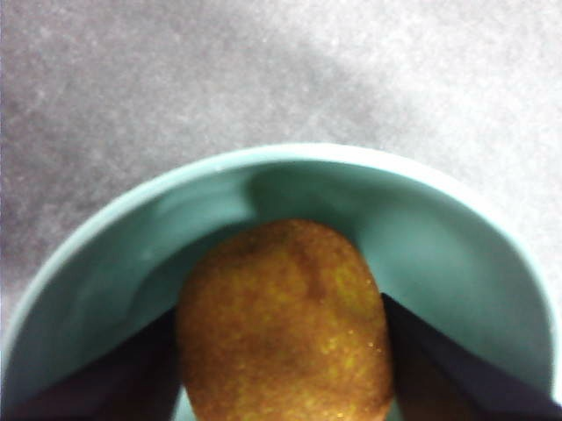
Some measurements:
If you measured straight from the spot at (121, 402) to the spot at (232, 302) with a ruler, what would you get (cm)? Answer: 2.8 cm.
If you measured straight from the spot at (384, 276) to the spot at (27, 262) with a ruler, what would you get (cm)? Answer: 10.9 cm.
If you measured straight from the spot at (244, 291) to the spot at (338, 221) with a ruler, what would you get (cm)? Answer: 5.0 cm.
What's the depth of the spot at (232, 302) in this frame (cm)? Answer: 8.7 cm.
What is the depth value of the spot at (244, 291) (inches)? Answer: 3.4 in.
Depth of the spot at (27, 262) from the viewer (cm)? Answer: 12.6 cm.
